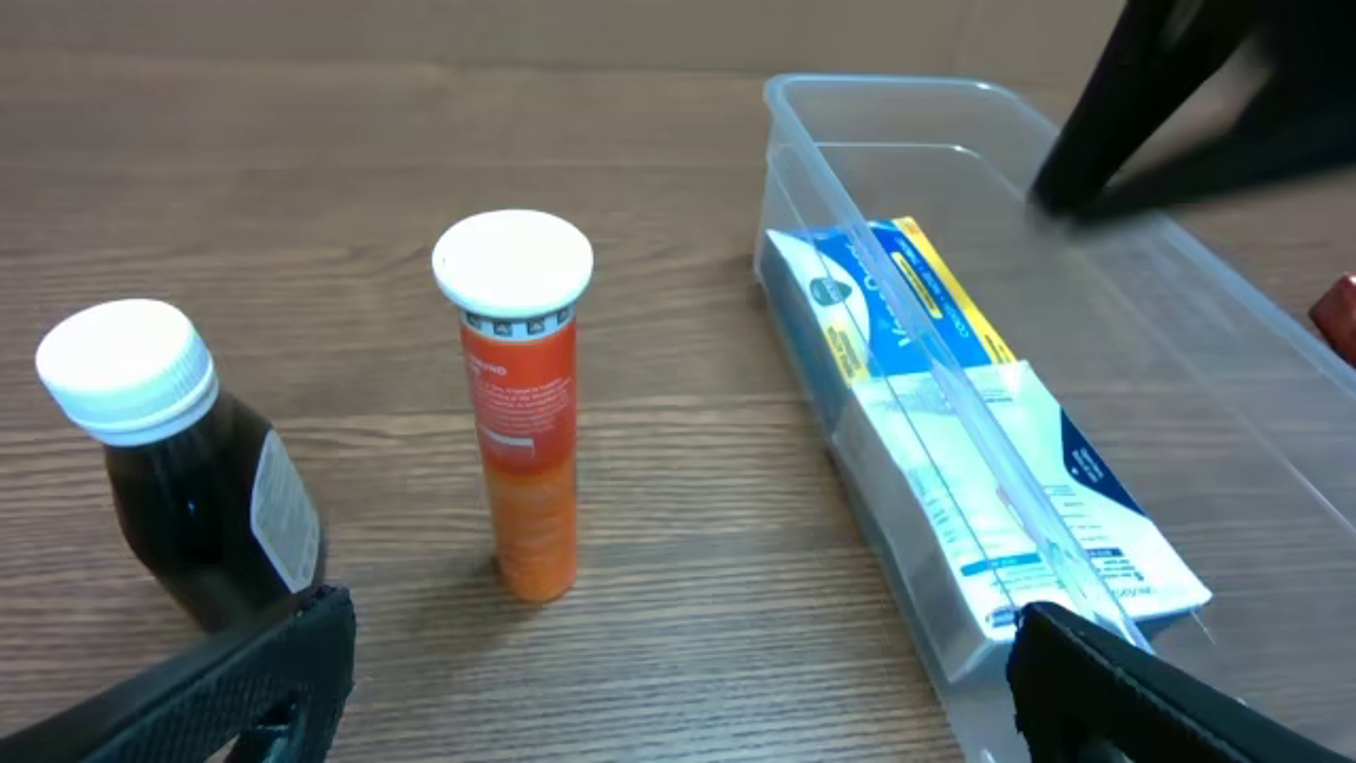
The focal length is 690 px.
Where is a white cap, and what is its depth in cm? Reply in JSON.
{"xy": [123, 359], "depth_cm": 14.9}
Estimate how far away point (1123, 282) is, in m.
0.29
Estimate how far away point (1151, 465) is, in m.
0.30
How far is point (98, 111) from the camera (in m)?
0.44
